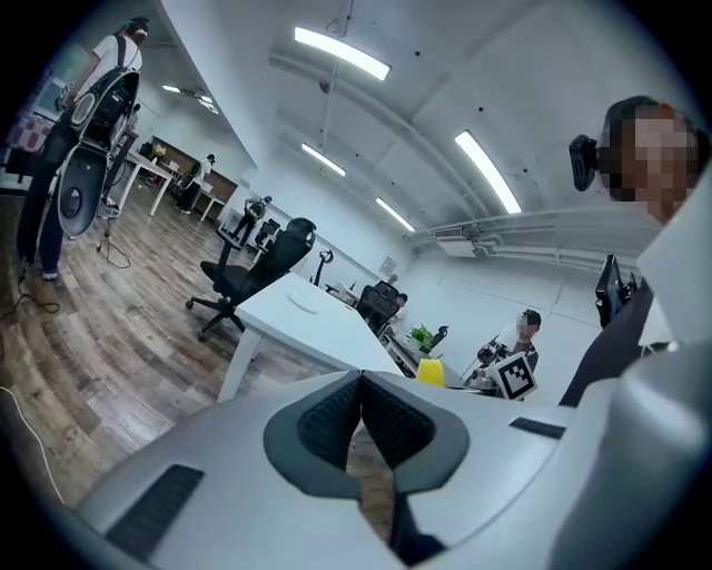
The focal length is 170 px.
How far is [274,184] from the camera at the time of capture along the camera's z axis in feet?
13.428

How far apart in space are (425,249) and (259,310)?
17.863ft

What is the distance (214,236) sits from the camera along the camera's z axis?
305.1 cm

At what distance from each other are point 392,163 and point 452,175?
4.232ft

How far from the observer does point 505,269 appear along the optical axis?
2.562 meters

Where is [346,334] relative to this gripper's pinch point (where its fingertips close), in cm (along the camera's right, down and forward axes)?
(-5.6, 14.2, 56.7)

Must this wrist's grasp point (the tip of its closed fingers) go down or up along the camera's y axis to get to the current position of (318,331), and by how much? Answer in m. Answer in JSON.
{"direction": "down", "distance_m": 0.091}

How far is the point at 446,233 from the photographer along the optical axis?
334.7 centimetres

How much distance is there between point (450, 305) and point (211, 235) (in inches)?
214.73

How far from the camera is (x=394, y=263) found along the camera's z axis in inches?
207.55

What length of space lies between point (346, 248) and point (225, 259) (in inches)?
159.94

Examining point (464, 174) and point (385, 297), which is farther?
point (464, 174)

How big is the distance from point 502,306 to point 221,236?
3.684 m

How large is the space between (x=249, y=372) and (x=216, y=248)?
2.791m

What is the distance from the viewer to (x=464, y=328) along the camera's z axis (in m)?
2.771

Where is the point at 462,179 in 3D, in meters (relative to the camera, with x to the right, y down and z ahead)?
(1.765, -1.823, 2.310)

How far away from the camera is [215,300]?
142.3 cm

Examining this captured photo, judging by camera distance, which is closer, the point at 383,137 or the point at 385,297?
the point at 385,297

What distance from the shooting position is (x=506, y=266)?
2568 millimetres

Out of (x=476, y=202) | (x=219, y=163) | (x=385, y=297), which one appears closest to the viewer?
(x=385, y=297)

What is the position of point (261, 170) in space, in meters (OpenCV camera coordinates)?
(-2.788, -3.377, 3.935)

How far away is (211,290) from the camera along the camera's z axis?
1509 millimetres

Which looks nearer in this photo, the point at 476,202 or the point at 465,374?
the point at 465,374

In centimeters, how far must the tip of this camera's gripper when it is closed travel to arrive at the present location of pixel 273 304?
46.3

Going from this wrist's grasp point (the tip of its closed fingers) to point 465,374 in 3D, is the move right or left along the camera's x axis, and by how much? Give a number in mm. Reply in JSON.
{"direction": "right", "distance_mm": 1739}

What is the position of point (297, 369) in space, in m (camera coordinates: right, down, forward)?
(-0.545, 0.740, 1.385)

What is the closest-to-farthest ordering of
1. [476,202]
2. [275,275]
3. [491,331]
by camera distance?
[275,275] < [491,331] < [476,202]
